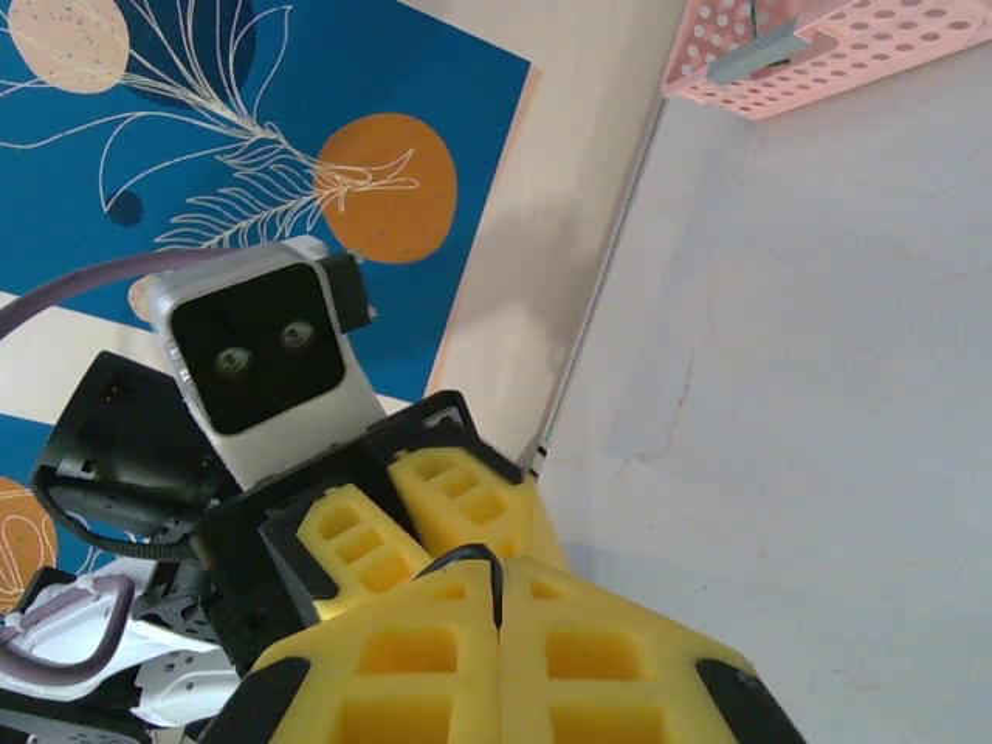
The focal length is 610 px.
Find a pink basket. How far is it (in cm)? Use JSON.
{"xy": [859, 42], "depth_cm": 32.3}
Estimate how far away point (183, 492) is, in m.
0.224
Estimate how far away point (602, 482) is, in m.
0.538
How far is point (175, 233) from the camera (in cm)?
63.0
